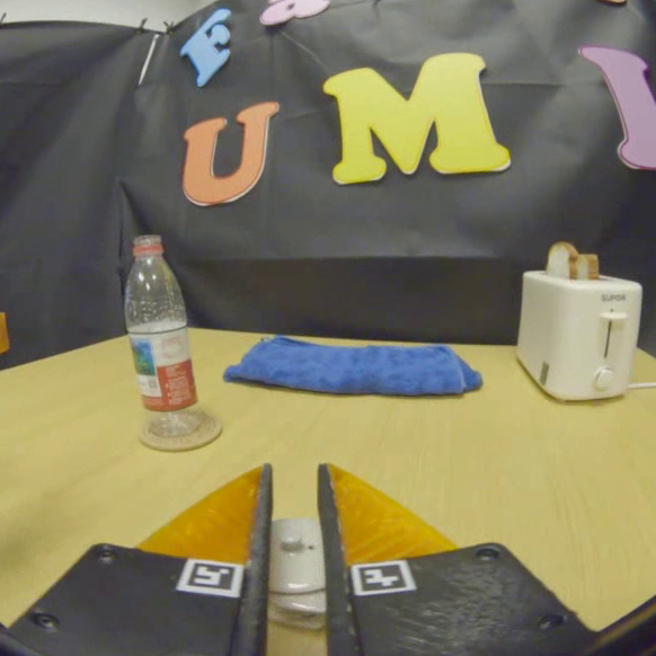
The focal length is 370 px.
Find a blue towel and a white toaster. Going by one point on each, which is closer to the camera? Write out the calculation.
Blue towel: at (352, 369), depth ≈ 49.7 cm
White toaster: at (576, 335), depth ≈ 34.7 cm
Depths: 34.7 < 49.7
Answer: white toaster
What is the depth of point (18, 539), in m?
0.169
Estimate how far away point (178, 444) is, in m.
0.334
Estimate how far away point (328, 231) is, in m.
0.801
